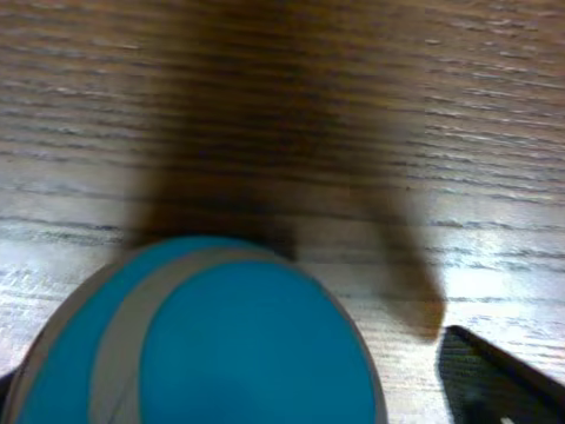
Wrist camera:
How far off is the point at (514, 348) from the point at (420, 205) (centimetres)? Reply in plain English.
The distance is about 5.6 centimeters.
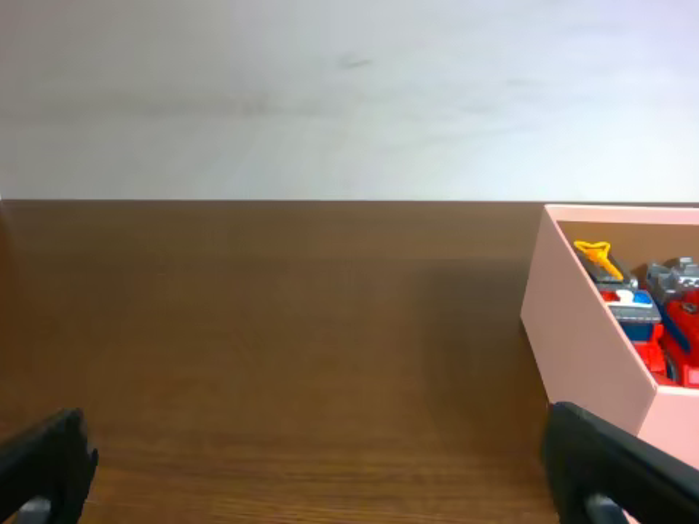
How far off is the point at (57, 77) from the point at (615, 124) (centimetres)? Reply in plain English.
The distance is about 69.3 centimeters.
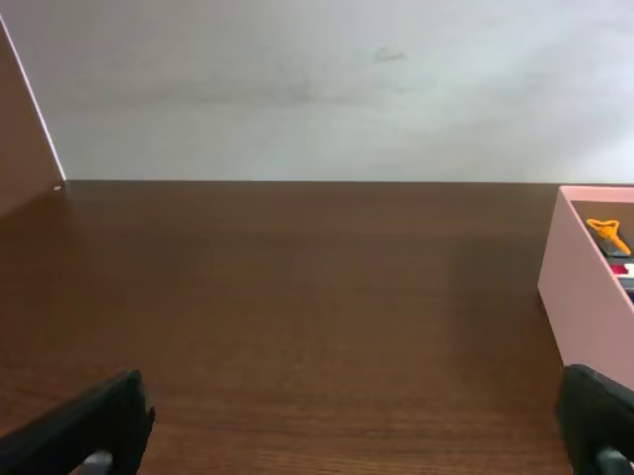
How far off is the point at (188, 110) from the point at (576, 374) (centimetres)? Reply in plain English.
The distance is about 64.4 centimeters.
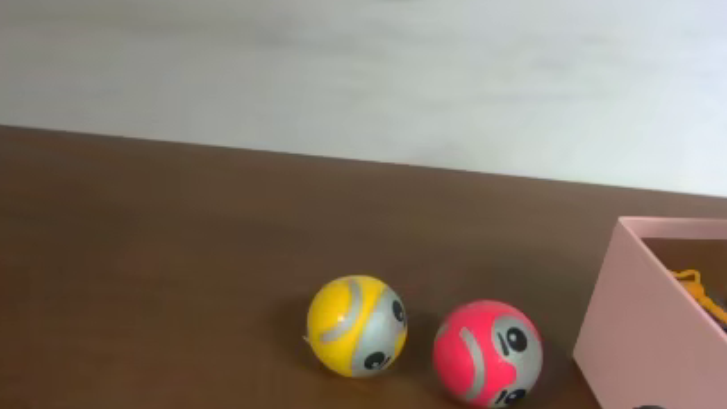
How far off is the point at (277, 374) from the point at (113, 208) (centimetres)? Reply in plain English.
The distance is about 26.3 centimeters.
